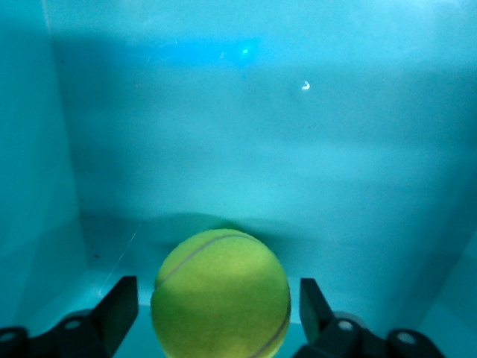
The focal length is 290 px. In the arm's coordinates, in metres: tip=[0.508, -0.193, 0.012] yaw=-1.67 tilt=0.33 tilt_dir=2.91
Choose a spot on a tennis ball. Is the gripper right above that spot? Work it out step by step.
Tennis ball: pixel (221, 293)
Where the gripper would land: (223, 268)
Gap right in the picture ≈ 0.004 m
Gap up in the picture ≈ 0.022 m, after correcting for the viewing angle (in raw pixels, the point is below the landing spot)
Picture right, in the arm's axes = (cos(yaw), sin(yaw)) = (cos(-1.67), sin(-1.67)) = (-0.099, -0.995)
Picture up, in the arm's axes = (-sin(yaw), cos(yaw)) = (0.995, -0.099)
Move = gap right · picture right + gap up · picture up = 0.004 · (-0.099, -0.995) + 0.022 · (0.995, -0.099) = (0.021, -0.006) m
Target = tip + move = (0.508, -0.193) + (0.021, -0.006) = (0.529, -0.199) m
Length of the move = √(0.021² + (-0.006)²) = 0.022 m
Lined up (within 0.02 m)? 0.022 ≥ 0.02, so no
